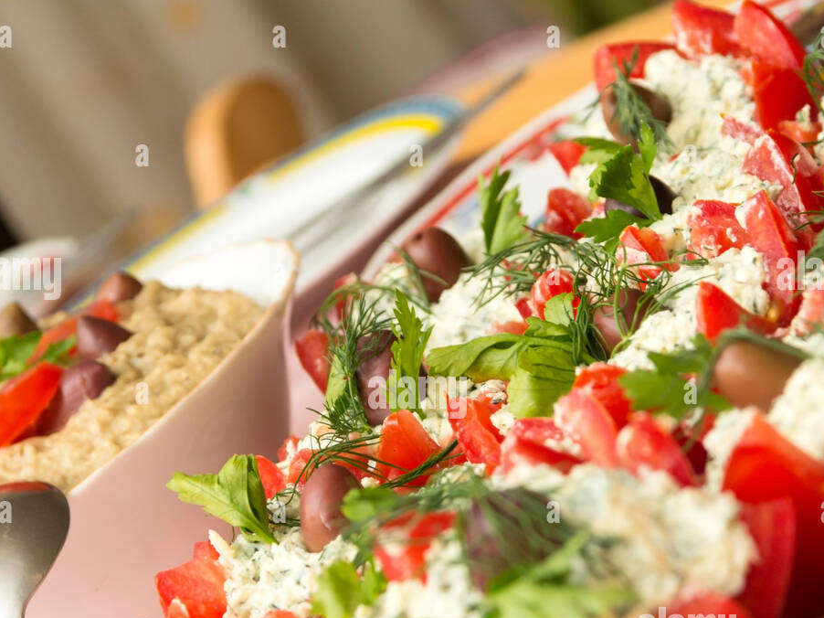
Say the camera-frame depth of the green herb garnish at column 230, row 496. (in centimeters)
roughly 45.1 cm
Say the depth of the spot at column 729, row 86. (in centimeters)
roughly 50.6 cm
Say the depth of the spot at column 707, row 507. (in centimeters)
roughly 36.2 cm
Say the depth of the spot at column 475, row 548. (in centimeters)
roughly 36.5 cm
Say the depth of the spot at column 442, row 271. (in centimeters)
roughly 53.5 cm
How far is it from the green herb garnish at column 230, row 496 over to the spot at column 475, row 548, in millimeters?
roughly 107 mm
